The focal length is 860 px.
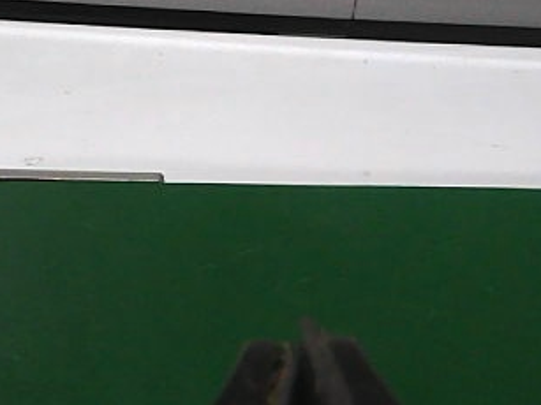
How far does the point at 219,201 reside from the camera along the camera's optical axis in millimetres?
369

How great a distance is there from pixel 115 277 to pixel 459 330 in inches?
5.34

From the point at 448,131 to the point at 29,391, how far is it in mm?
294

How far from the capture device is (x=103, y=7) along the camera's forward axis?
549mm

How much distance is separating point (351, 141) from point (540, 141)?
112 millimetres

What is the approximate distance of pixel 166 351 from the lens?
321mm

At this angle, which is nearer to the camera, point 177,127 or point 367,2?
point 177,127

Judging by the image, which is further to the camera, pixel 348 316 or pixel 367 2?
pixel 367 2

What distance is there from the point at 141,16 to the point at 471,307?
0.312m

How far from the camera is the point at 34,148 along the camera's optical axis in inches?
18.61

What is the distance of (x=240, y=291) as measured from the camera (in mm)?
340

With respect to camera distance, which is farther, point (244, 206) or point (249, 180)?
point (249, 180)

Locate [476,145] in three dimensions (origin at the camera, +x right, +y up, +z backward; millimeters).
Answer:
(120, 33, -498)

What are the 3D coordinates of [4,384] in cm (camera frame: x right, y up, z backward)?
(-9.4, -6.4, -30.9)

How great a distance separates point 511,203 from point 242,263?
0.123m

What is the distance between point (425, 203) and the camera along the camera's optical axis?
374 millimetres

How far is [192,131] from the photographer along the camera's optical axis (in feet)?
1.609

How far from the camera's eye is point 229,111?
503mm

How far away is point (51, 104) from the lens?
495 mm

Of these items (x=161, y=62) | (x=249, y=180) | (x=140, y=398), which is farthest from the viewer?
(x=161, y=62)

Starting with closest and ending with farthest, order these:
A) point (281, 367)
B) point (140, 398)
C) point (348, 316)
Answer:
point (281, 367) → point (140, 398) → point (348, 316)

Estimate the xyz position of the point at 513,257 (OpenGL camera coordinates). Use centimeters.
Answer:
(10.1, -2.3, -35.8)

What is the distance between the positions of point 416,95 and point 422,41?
0.217 feet
